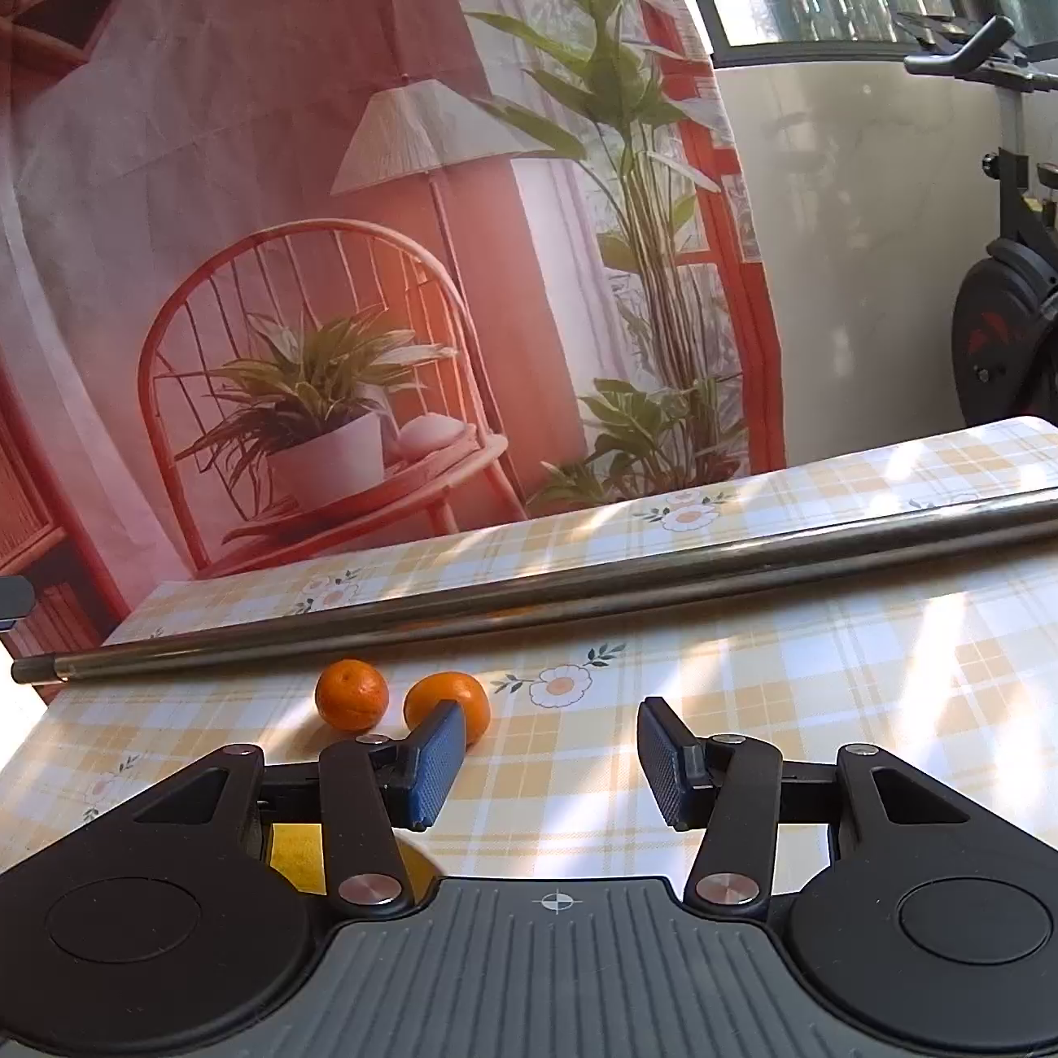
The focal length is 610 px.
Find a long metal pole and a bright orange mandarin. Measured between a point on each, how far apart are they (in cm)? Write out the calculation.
Long metal pole: at (761, 563), depth ~ 29.4 cm
Bright orange mandarin: at (349, 688), depth ~ 29.3 cm
Offset across the image ~ 21.7 cm
Depth offset = 29.4 - 29.3 = 0.1 cm
Straight-line distance = sqrt(offset across the image**2 + depth offset**2) = sqrt(21.7**2 + 0.1**2) = 21.7 cm
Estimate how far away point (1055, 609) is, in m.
0.221
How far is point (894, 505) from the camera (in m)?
0.339
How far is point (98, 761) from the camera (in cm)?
33.2
